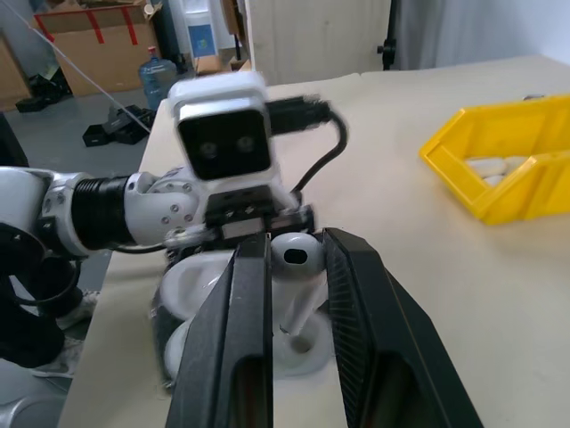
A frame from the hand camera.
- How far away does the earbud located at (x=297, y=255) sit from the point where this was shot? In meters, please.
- Roughly 0.101 m
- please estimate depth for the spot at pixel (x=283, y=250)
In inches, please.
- Roughly 4.0 in
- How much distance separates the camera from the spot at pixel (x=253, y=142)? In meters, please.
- Roughly 0.159 m
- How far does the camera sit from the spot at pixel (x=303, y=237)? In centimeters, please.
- Roughly 10.2 cm
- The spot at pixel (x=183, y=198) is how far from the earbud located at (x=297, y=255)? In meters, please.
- Roughly 0.158 m
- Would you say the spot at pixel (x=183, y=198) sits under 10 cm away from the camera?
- No
